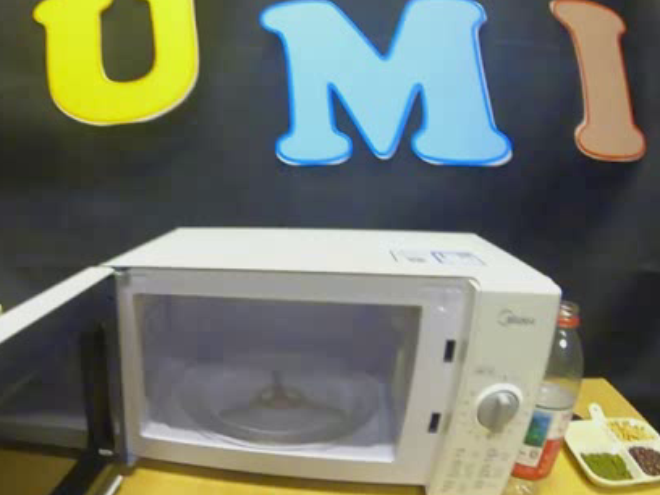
Question: Which of point (361, 219) and the microwave @ (353, 358) is at the front, depth-wise? Answer in a sentence.
Answer: The microwave @ (353, 358) is closest.

Question: Taking depth into account, what's the distance between the microwave @ (353, 358) and point (162, 122), in mm? Answer in a sentence.
Answer: They're about 503 mm apart.

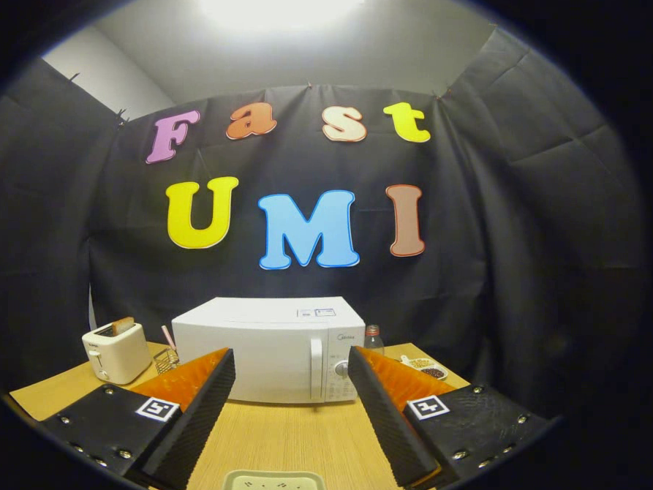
Question: Which of point (441, 210) and the shut microwave @ (268, 350) is at the front, depth-wise? Answer in a sentence.
Answer: The shut microwave @ (268, 350) is closest.

Question: Taking depth into account, what's the distance between point (268, 375) and the shut microwave @ (268, 350), in mm? Answer in a sentence.
Answer: They're about 72 mm apart.

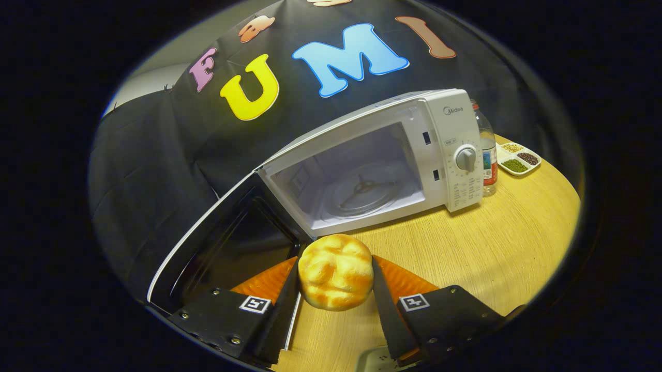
Question: Which of point (390, 198) and the white microwave @ (393, 155) is at the front, depth-wise? Answer in a sentence.
Answer: Point (390, 198) is closest.

Question: Taking depth into account, what's the distance between point (393, 104) and the white microwave @ (393, 155), in mm? Answer in a sentence.
Answer: They're about 279 mm apart.

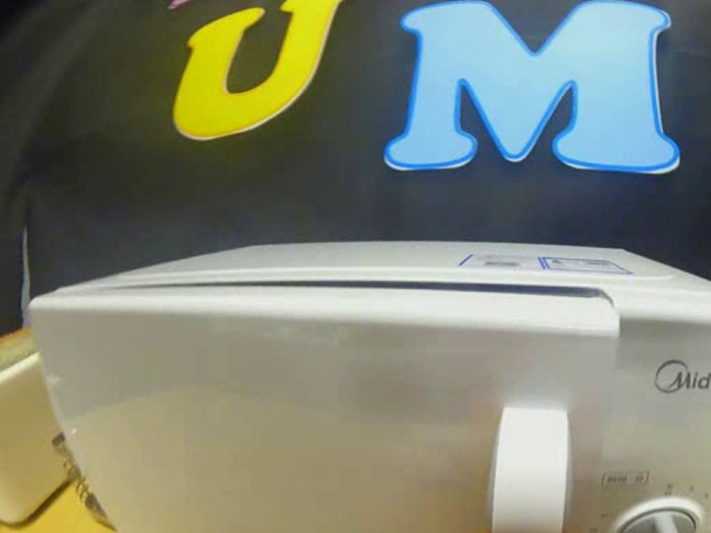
Question: Which of the white box-shaped microwave @ (350, 444) and point (693, 125) is at the front, depth-wise? Answer in a sentence.
Answer: The white box-shaped microwave @ (350, 444) is closest.

Question: Taking depth into account, what's the distance between the white box-shaped microwave @ (350, 444) and point (702, 55), in mm? Answer in a sentence.
Answer: They're about 623 mm apart.

